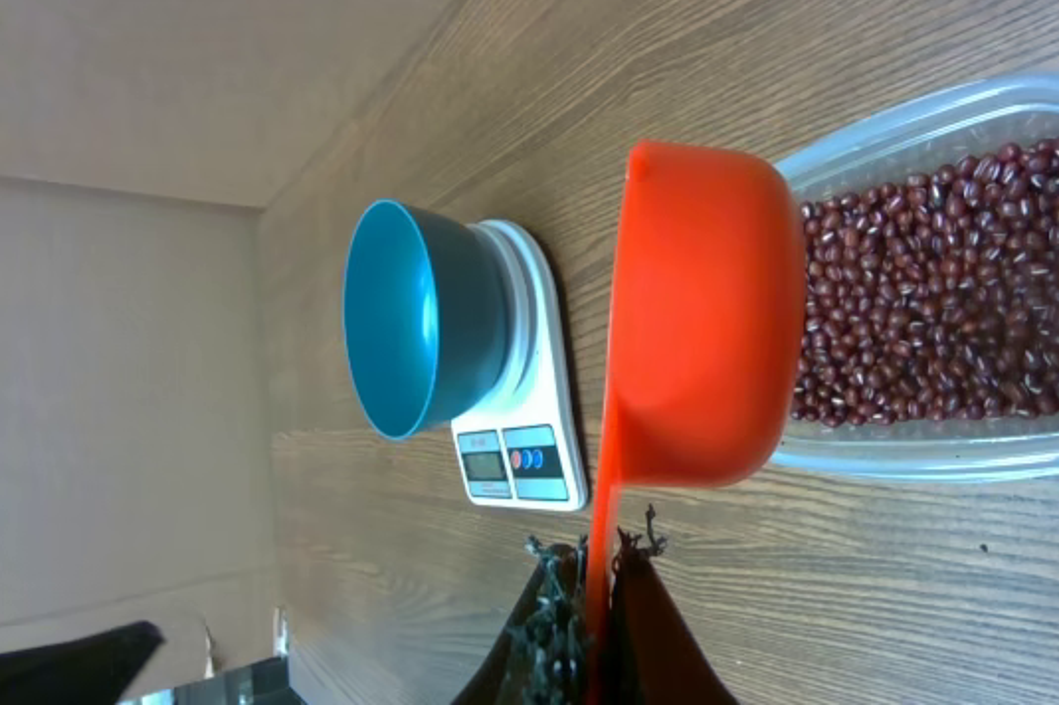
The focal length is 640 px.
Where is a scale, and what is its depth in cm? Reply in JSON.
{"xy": [523, 470], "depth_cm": 47.7}
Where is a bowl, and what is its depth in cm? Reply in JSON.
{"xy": [1028, 107], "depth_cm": 18.4}
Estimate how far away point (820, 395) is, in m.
0.263
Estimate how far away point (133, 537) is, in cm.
95.2
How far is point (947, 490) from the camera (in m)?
0.270
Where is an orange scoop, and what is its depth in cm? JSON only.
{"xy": [711, 246], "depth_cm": 8.8}
